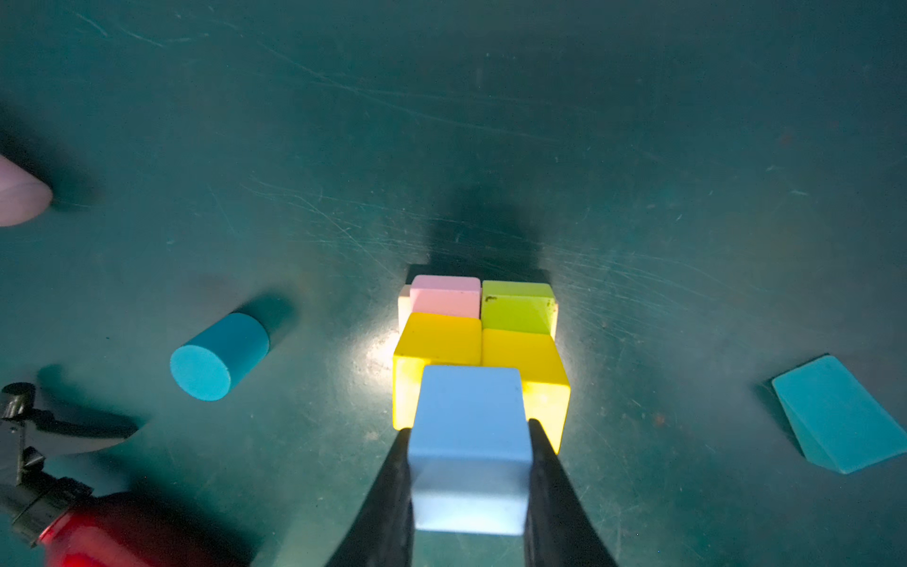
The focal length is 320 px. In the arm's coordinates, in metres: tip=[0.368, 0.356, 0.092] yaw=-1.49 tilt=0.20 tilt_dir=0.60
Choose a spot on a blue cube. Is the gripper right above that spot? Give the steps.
Blue cube: at (469, 462)
Spot straight below the gripper: (453, 441)
Offset right in the image ≈ 0.005 m
Offset up in the image ≈ 0.014 m, ignoring height (the point only appears below the landing spot because of the viewpoint)
Image right, in the arm's axes = (cos(yaw), sin(yaw)) = (cos(-1.49), sin(-1.49)) = (0.081, -0.997)
Image up, in the arm's axes = (-sin(yaw), cos(yaw)) = (0.997, 0.081)
Move = offset right · image right + offset up · image up = 0.005 · (0.081, -0.997) + 0.014 · (0.997, 0.081) = (0.014, -0.004) m
Target = tip + move = (0.368, 0.356) + (0.014, -0.004) = (0.382, 0.352) m
Length of the move = √(0.014² + (-0.004)²) = 0.015 m
Lined up (within 0.02 m)? 0.015 < 0.02, so yes
